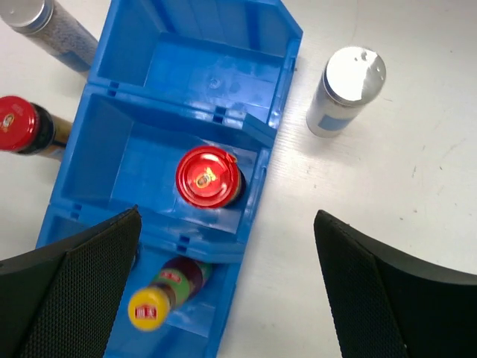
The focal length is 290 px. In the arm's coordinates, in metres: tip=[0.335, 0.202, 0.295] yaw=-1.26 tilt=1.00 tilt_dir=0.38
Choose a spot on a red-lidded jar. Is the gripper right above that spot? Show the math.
Red-lidded jar: at (209, 177)
Going straight down, the gripper lands at: (253, 215)
Error right in the image ≈ -0.039 m
Error up in the image ≈ 0.040 m
Image right, in the arm's axes = (cos(yaw), sin(yaw)) = (cos(-1.26), sin(-1.26)) = (0.306, -0.952)
Image up, in the arm's axes = (-sin(yaw), cos(yaw)) = (0.952, 0.306)
Move = error right · image right + error up · image up = -0.039 · (0.306, -0.952) + 0.040 · (0.952, 0.306) = (0.026, 0.049) m
Target = tip + move = (0.335, 0.202) + (0.026, 0.049) = (0.361, 0.251) m
Distance to move = √(0.026² + 0.049²) = 0.055 m
Lined up (within 0.02 m)? 0.055 ≥ 0.02, so no
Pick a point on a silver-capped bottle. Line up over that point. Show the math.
Silver-capped bottle: at (353, 77)
Going straight down, the gripper lands at: (253, 215)
Error right in the image ≈ 0.104 m
Error up in the image ≈ 0.135 m
Image right, in the arm's axes = (cos(yaw), sin(yaw)) = (cos(-1.26), sin(-1.26)) = (0.306, -0.952)
Image up, in the arm's axes = (-sin(yaw), cos(yaw)) = (0.952, 0.306)
Move = error right · image right + error up · image up = 0.104 · (0.306, -0.952) + 0.135 · (0.952, 0.306) = (0.160, -0.058) m
Target = tip + move = (0.335, 0.202) + (0.160, -0.058) = (0.495, 0.144) m
Distance to move = √(0.160² + (-0.058)²) = 0.170 m
Lined up before moving (within 0.02 m)? 0.170 ≥ 0.02, so no
